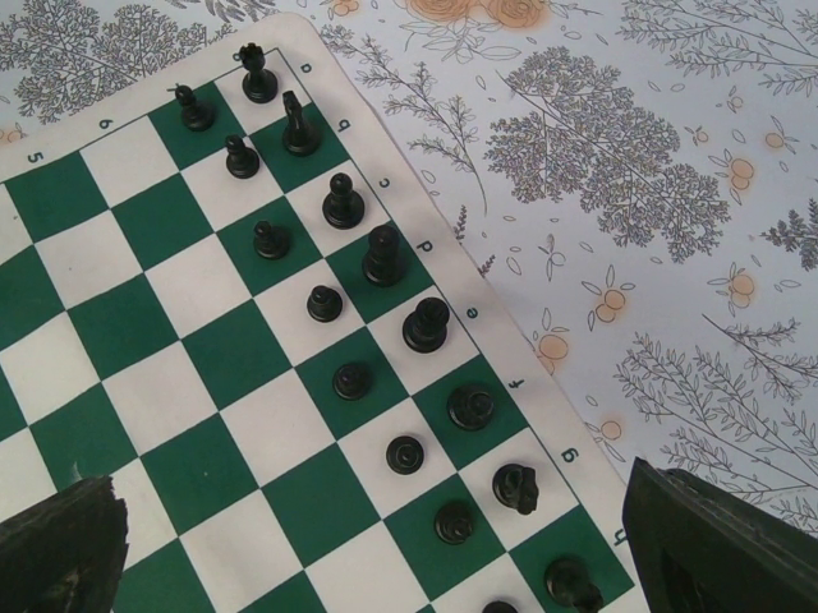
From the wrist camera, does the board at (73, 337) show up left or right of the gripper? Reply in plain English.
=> To reach the board at (73, 337), the hand has to go left.
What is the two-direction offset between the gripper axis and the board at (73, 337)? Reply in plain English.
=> The in-plane displacement from the gripper axis to the board at (73, 337) amounts to 0.14 meters left and 0.04 meters down.
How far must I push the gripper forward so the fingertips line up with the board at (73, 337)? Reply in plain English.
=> In the pointing direction, the distance still to close between the jaws and the board at (73, 337) is 0.14 meters.
